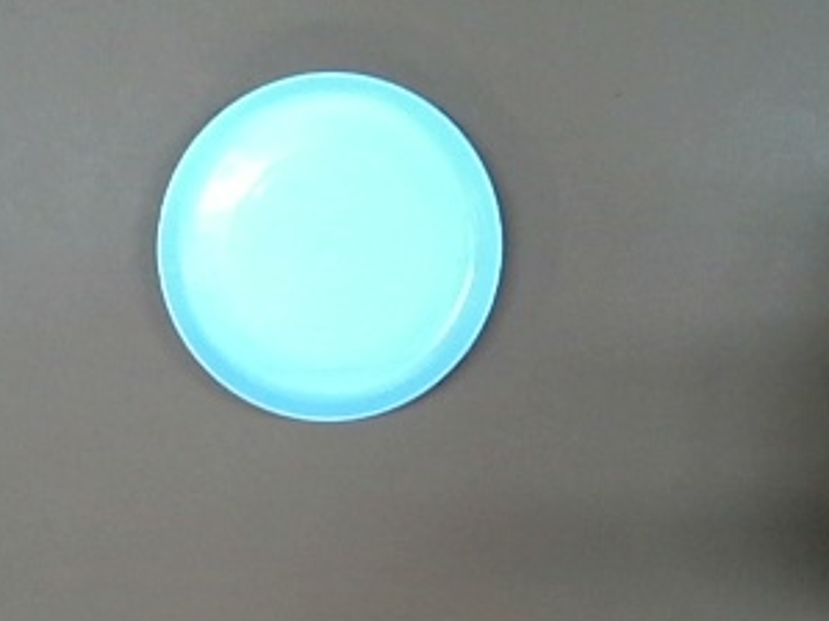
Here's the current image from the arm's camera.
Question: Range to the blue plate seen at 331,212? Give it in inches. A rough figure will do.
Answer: About 23 in

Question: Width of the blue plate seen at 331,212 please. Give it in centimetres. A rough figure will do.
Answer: About 18 cm

